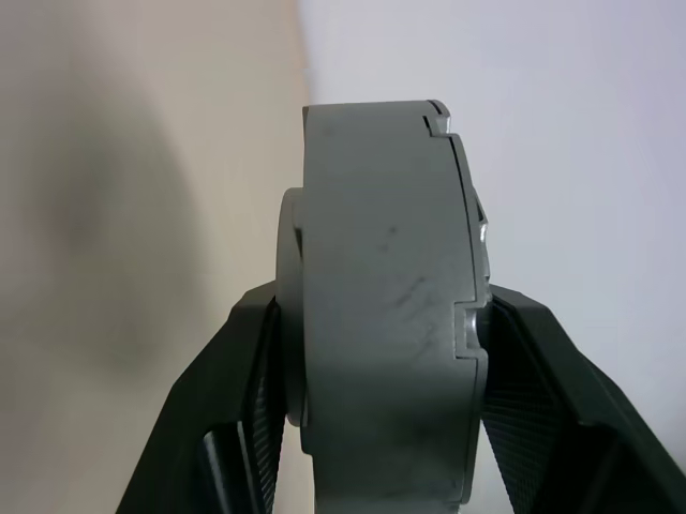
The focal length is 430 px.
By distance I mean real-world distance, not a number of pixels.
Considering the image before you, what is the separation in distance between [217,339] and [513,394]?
51 mm

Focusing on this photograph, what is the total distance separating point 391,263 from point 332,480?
40mm

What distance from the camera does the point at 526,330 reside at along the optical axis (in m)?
0.069

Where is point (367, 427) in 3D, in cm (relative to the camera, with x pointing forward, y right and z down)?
(7.1, 0.4, 2.9)

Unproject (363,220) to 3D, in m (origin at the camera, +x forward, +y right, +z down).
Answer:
(0.074, 0.004, -0.007)

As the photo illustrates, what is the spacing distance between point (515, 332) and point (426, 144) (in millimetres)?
40

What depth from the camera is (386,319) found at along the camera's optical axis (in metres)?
0.070

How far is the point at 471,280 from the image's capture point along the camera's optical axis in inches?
2.75

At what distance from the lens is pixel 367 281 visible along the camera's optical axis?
71 mm

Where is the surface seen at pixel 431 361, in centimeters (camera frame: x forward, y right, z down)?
(6.9, 1.5, 1.7)

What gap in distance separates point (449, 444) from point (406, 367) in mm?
17

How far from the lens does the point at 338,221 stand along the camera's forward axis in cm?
7.4

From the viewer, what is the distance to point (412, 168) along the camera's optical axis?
8.0cm

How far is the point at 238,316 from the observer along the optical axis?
3.01 inches

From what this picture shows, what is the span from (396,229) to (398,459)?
1.60 inches

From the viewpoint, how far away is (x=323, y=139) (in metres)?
0.085

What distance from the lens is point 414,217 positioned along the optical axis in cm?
7.5

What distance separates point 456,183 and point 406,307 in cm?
2.6
